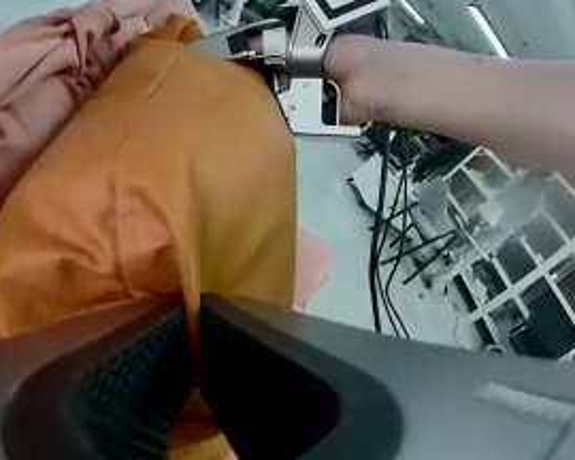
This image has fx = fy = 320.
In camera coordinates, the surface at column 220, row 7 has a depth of 412.3 cm.
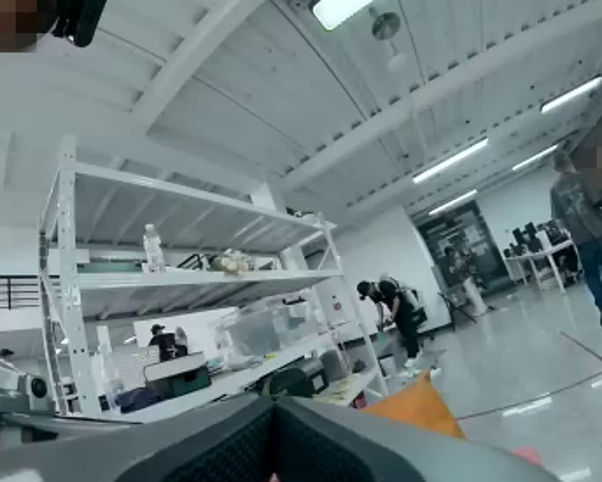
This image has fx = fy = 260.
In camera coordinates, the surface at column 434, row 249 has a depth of 513.7 cm.
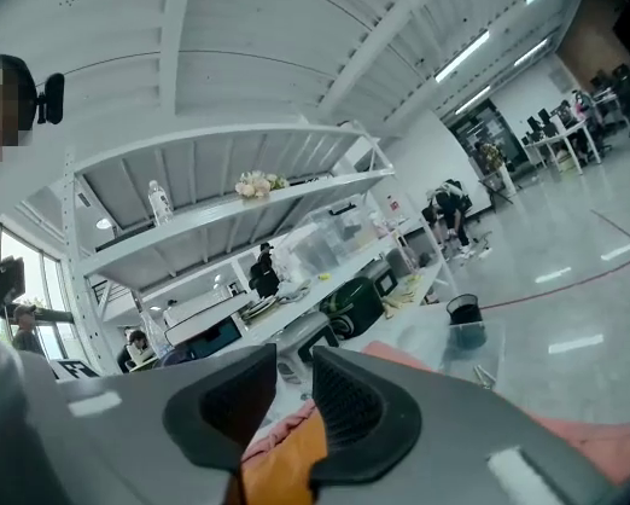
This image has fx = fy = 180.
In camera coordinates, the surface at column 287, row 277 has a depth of 95.2 cm.
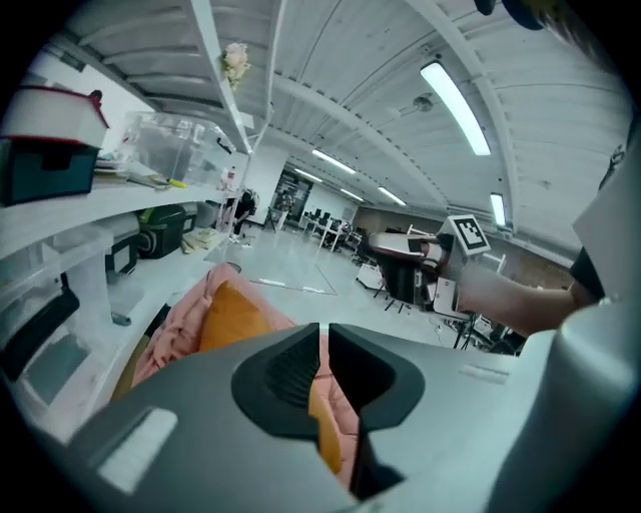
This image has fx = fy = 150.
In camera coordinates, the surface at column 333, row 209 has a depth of 505.6 cm.
